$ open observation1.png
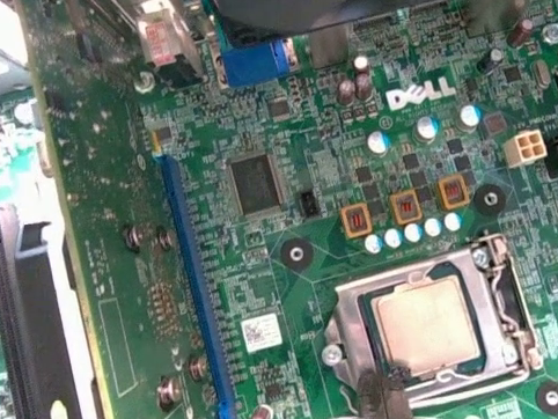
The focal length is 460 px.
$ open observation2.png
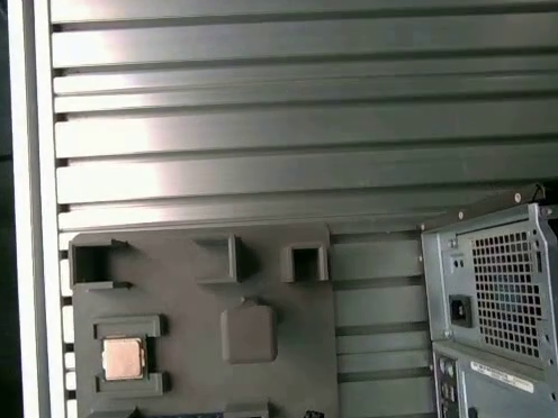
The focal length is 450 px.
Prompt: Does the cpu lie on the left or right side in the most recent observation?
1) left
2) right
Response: 1)

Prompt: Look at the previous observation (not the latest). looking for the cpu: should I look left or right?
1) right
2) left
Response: 1)

